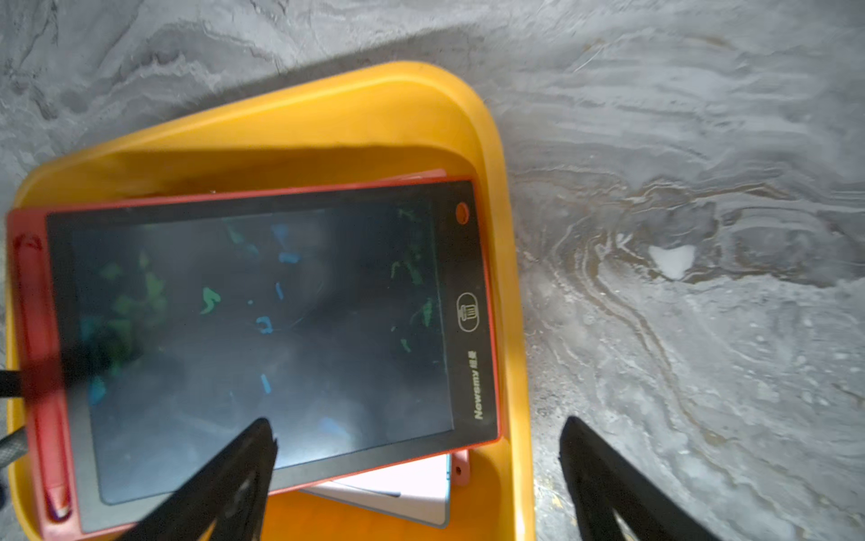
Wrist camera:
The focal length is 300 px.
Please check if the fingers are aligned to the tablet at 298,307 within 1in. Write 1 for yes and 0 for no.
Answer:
0
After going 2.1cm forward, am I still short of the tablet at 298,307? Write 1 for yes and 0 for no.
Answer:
1
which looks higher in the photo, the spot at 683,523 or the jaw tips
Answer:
the jaw tips
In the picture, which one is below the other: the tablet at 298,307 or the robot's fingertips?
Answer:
the robot's fingertips
